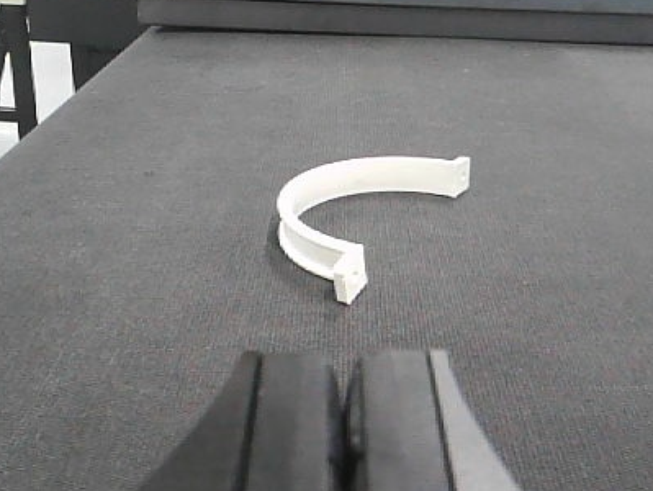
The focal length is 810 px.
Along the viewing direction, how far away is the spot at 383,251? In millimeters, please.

Approximately 501 millimeters.

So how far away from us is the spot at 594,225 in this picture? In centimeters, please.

Its depth is about 54.2 centimeters.

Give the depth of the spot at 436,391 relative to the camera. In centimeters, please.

Its depth is about 9.9 centimeters.

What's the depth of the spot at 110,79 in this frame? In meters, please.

Its depth is about 0.845 meters.

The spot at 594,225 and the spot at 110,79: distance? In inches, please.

roughly 21.0 inches

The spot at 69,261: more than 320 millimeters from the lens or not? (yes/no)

Yes.

